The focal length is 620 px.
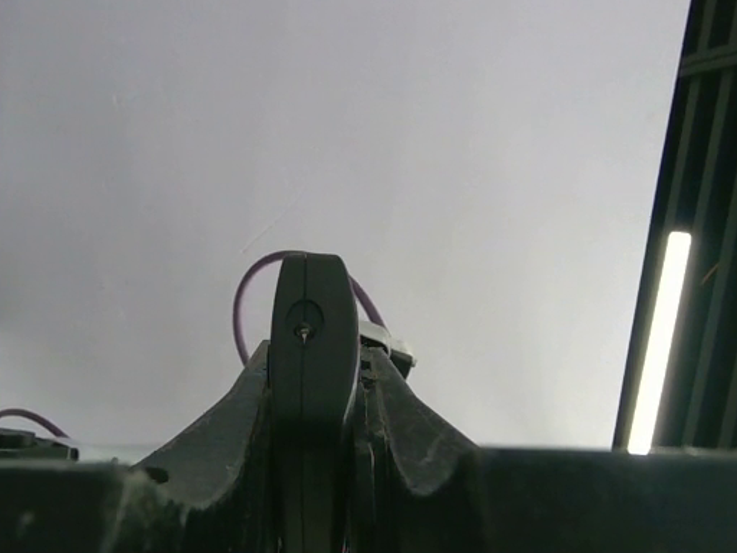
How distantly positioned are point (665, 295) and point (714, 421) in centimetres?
49.1

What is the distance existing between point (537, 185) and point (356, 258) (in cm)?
28.9

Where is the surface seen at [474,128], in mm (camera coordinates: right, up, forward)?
(145, 205, 873)

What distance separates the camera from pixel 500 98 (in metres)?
0.88

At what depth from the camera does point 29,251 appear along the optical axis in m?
0.74

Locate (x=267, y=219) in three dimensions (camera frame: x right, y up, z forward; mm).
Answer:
(-135, 75, 814)

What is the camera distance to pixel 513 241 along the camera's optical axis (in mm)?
918

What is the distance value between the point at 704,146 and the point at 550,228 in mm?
1837

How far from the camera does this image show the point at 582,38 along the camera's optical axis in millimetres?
895

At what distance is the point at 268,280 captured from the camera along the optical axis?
2.714 feet

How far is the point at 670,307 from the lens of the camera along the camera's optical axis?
245.5cm

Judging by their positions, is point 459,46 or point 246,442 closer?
point 246,442

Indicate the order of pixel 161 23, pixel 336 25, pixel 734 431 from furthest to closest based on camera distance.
pixel 734 431, pixel 336 25, pixel 161 23

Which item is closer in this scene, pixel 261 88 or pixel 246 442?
pixel 246 442

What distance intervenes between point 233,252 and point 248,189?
85 millimetres

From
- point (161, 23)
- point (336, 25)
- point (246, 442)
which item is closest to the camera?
point (246, 442)

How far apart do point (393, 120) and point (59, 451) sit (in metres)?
0.57

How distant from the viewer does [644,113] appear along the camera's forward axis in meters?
0.94

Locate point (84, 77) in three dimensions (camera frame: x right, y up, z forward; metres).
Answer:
(-0.342, 0.240, 0.725)

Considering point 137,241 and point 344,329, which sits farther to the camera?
point 137,241

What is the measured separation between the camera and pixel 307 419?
0.296 ft

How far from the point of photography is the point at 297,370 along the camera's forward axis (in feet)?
0.31

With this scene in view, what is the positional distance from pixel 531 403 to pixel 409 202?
0.37m
